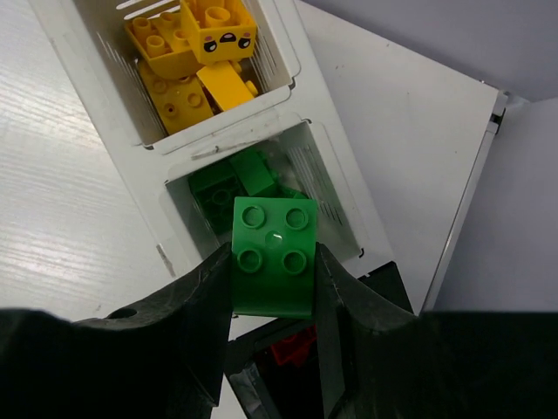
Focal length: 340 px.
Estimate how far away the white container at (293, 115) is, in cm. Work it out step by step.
True span ≈ 10.4 cm
Edge pixels: (117, 168), (325, 85)
Span in the image = sqrt((325 - 117)^2 + (168 - 85)^2) = 224 px
Depth = focal length * true span / span in the image = 340 * 10.4 / 224 = 15.8 cm
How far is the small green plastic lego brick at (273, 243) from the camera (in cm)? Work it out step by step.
True span ≈ 4.7 cm
Edge pixels: (271, 316), (275, 198)
Span in the image = sqrt((275 - 271)^2 + (316 - 198)^2) = 118 px
Depth = focal length * true span / span in the image = 340 * 4.7 / 118 = 13.5 cm
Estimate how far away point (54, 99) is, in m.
0.26
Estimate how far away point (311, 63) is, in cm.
16.2
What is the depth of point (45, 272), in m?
0.27
